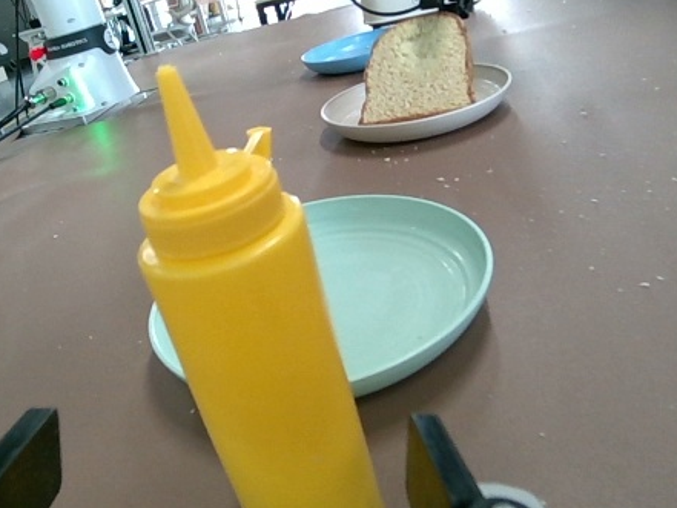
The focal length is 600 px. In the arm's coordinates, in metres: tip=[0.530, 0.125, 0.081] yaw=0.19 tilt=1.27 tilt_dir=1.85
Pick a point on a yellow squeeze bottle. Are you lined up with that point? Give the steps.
Yellow squeeze bottle: at (224, 257)
Spot straight below the gripper: (239, 426)
Gap right in the image ≈ 0.012 m, ignoring height (the point only appears left of the landing spot because of the viewpoint)
Gap up in the image ≈ 0.003 m
Image right, in the arm's axes = (cos(yaw), sin(yaw)) = (cos(0.19), sin(0.19)) = (0.982, 0.189)
Image up, in the arm's axes = (-sin(yaw), cos(yaw)) = (-0.189, 0.982)
Move = gap right × image right + gap up × image up = 0.012 × (0.982, 0.189) + 0.003 × (-0.189, 0.982) = (0.011, 0.005) m
Target = tip + move = (0.530, 0.125) + (0.011, 0.005) = (0.541, 0.130) m
Distance to move = √(0.011² + 0.005²) = 0.012 m
Lined up (within 0.02 m)? 0.012 < 0.02, so yes
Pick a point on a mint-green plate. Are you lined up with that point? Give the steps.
Mint-green plate: at (406, 264)
Spot straight below the gripper: (239, 426)
Gap right in the image ≈ 0.072 m
Gap up in the image ≈ 0.194 m
Image right, in the arm's axes = (cos(yaw), sin(yaw)) = (cos(0.19), sin(0.19)) = (0.982, 0.189)
Image up, in the arm's axes = (-sin(yaw), cos(yaw)) = (-0.189, 0.982)
Move = gap right × image right + gap up × image up = 0.072 × (0.982, 0.189) + 0.194 × (-0.189, 0.982) = (0.034, 0.204) m
Target = tip + move = (0.530, 0.125) + (0.034, 0.204) = (0.564, 0.329) m
Distance to move = √(0.034² + 0.204²) = 0.207 m
Lined up (within 0.02 m)? 0.207 ≥ 0.02, so no
